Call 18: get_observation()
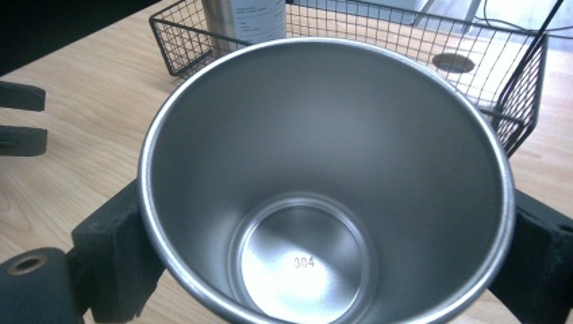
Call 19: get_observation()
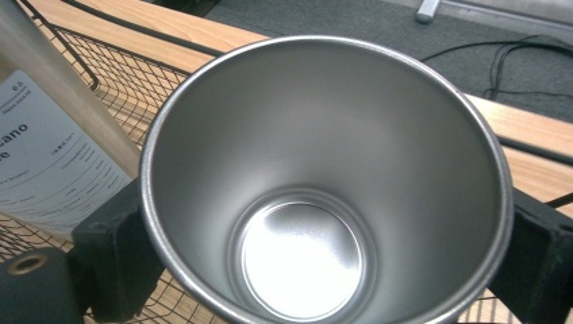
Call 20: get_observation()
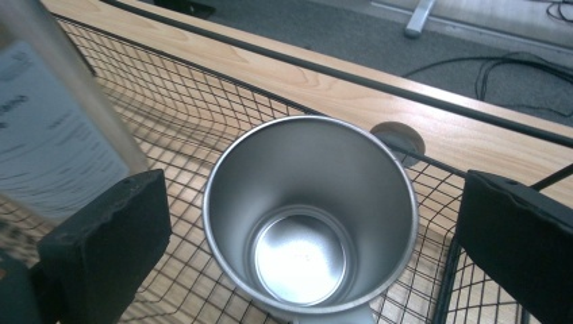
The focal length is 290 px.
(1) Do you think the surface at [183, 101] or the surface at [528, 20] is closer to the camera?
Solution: surface at [183, 101]
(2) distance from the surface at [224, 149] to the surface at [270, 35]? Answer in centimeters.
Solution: 127.4
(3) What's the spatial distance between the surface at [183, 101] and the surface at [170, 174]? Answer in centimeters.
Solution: 8.2
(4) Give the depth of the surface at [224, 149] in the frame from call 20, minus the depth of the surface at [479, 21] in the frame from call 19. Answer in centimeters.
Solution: -104.5
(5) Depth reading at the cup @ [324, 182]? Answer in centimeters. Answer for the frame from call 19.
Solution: 11.8
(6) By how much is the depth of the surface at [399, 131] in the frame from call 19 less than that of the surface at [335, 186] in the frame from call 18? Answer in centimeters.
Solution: 2.6
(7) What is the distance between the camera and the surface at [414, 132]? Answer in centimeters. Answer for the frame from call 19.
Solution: 8.9
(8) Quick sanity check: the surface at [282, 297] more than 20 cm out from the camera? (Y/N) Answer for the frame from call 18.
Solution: N
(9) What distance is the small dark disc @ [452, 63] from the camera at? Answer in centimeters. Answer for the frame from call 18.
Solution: 37.4
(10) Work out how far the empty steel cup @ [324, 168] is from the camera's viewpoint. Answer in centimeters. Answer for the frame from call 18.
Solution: 11.5
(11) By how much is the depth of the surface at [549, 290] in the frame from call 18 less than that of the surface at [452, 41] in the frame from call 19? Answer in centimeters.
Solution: 119.5
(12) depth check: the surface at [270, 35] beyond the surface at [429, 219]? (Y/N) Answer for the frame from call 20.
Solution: Y
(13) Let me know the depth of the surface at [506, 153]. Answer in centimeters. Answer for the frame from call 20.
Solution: 25.0
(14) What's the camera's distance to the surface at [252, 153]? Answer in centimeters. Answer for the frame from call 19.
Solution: 10.2
